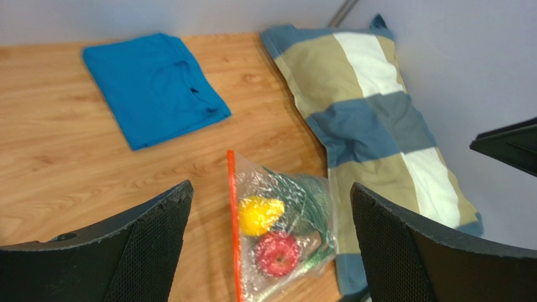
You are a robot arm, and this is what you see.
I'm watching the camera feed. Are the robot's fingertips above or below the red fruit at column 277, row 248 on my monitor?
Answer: above
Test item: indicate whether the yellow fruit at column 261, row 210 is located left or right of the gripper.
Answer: left
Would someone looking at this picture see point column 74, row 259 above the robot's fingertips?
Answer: no
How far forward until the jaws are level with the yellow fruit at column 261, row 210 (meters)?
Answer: 0.140 m
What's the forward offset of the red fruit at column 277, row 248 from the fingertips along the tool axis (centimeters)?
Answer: 9.2 cm
